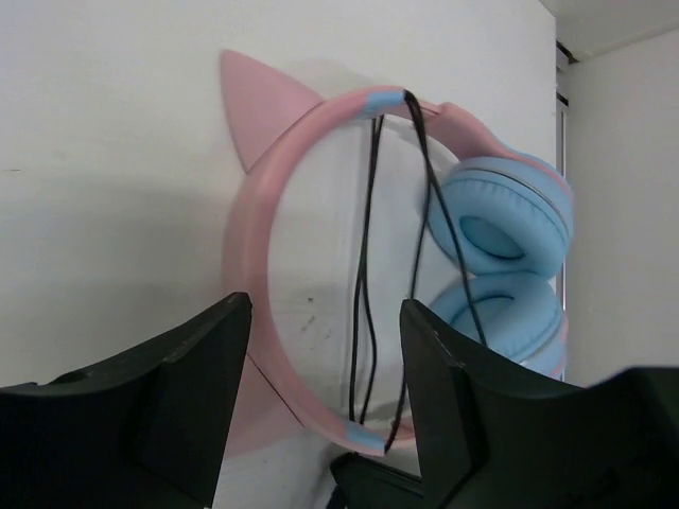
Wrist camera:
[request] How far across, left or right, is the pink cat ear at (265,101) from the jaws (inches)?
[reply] Left 1.1in.
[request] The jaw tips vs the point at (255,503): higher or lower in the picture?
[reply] Higher.
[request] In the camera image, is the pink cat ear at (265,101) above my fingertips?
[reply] Yes.
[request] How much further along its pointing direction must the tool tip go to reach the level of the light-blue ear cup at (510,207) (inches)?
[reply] 2.9in.
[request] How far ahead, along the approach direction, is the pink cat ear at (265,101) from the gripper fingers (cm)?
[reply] 9.3cm.
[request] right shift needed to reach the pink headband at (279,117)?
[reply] No.
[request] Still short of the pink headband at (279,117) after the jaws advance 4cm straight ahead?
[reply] Yes.
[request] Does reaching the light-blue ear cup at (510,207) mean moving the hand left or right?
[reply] Right.
